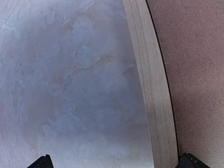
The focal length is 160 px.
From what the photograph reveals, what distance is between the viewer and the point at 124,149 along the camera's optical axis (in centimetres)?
13.1

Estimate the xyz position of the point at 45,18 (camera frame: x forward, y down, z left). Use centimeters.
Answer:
(16.8, -8.1, 8.1)

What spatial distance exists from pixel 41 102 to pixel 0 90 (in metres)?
0.095

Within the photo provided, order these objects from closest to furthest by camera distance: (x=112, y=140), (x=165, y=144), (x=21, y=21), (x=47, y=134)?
1. (x=165, y=144)
2. (x=112, y=140)
3. (x=47, y=134)
4. (x=21, y=21)

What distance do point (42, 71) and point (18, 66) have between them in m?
0.049

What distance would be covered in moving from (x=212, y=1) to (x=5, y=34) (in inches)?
10.57

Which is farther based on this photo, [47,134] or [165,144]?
[47,134]

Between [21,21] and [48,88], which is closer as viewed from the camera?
[48,88]

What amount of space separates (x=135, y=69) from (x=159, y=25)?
4.2cm

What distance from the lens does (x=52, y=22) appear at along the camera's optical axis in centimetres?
16.4

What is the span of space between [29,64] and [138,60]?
138 mm

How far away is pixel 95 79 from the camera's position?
142mm

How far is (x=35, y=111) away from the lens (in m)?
0.167

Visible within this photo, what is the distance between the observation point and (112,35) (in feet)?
0.454

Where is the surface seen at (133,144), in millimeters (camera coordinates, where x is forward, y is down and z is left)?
(128, 53, -19)

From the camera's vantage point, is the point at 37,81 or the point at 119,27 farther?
the point at 37,81

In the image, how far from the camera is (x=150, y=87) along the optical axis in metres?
0.102

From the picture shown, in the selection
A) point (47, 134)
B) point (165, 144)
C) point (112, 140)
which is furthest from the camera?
point (47, 134)

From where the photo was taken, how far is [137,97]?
129 mm

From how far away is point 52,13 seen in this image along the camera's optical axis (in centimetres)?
16.4

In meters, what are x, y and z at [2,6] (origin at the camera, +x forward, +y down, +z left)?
(0.211, -0.143, 0.199)

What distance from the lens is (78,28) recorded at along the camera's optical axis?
0.151 metres

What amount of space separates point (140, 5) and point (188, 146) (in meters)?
0.112
